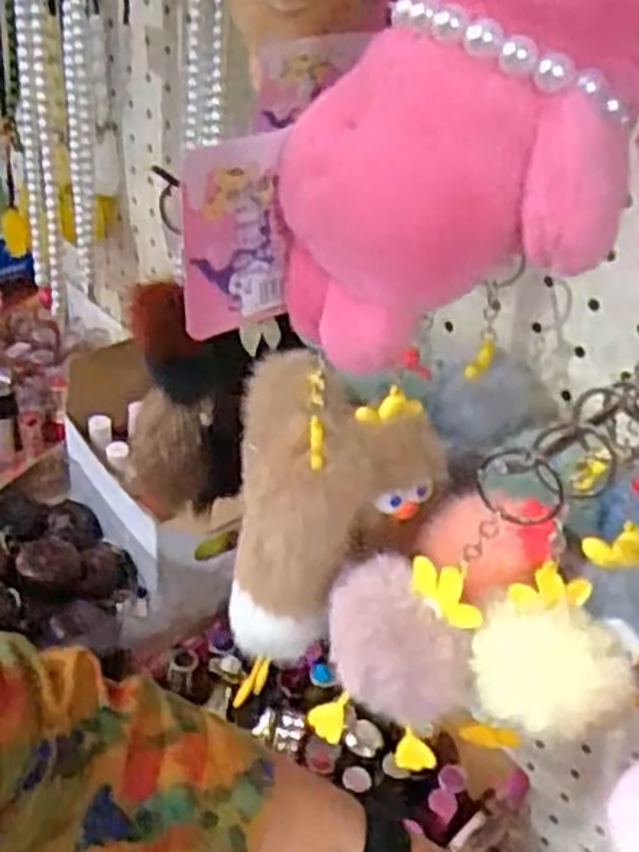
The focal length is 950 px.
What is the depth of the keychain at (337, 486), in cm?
42.4
